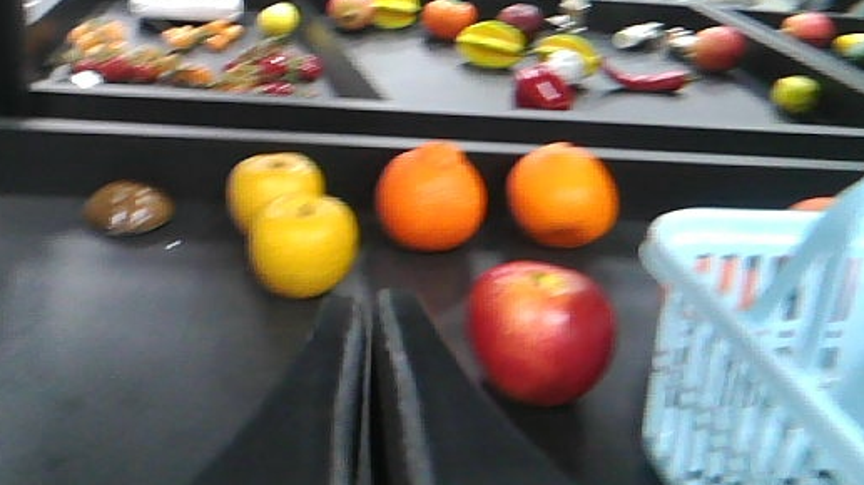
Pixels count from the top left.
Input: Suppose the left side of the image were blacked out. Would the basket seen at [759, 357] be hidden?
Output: no
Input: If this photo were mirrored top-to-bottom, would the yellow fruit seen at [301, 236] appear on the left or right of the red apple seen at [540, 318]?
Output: left
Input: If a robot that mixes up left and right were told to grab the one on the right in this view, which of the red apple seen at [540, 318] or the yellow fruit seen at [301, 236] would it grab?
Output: the yellow fruit
